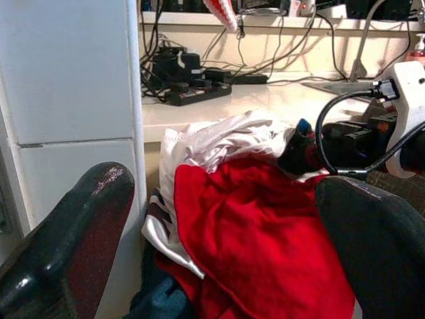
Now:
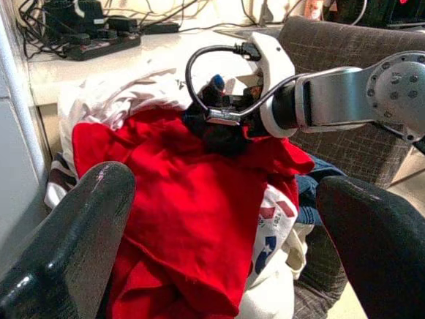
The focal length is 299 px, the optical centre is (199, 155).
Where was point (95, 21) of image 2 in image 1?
[192, 71]
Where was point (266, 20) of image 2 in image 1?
[358, 75]
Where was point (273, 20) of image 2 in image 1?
[367, 75]
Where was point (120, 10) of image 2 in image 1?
[214, 62]
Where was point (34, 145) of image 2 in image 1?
[142, 180]
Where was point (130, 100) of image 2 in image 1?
[227, 147]
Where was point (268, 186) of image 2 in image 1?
hidden
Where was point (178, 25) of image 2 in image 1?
[267, 77]
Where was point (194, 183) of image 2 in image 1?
[289, 238]
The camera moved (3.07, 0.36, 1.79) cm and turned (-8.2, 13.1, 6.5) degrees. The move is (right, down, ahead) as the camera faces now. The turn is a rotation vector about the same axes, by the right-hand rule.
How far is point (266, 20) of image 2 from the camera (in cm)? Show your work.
Same point in image 1: (358, 75)
Lens distortion: small
Corrected for the turn = (358, 75) rotated by (8.2, -13.1, -6.5) degrees = (273, 23)
Disparity in x = 273 − 266 = 7 px, too small to triangulate
Depth by eye ≈ 111.1 cm
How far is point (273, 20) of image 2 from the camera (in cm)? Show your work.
Same point in image 1: (367, 75)
Lens distortion: small
Corrected for the turn = (367, 75) rotated by (8.2, -13.1, -6.5) degrees = (280, 22)
Disparity in x = 280 − 273 = 7 px, too small to triangulate
Depth by eye ≈ 113.1 cm
